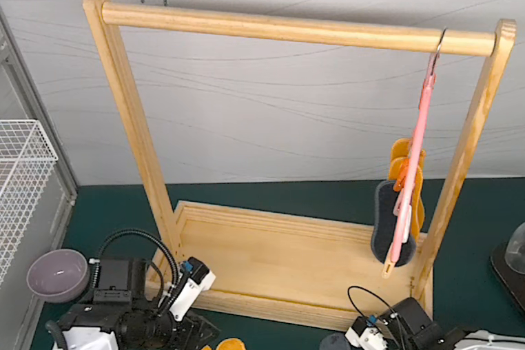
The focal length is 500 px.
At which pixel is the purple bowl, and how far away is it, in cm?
(56, 276), 102.5 cm
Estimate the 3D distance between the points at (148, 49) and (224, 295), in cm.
50.7
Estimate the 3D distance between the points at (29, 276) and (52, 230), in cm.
22.5
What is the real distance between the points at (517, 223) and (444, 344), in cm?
28.5
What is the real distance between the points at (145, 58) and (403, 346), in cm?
73.6
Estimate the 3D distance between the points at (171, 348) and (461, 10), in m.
0.795
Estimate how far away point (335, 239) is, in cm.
114.5
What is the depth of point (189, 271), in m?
0.756
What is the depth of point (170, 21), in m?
0.653
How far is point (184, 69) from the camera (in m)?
1.036
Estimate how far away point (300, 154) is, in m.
1.213
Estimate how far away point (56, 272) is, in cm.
102.9
